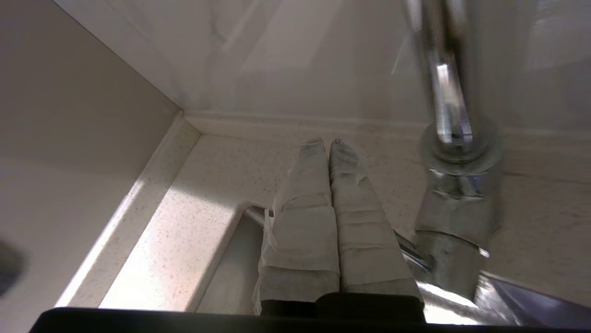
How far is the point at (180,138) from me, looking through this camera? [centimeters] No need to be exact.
Roughly 53 centimeters.

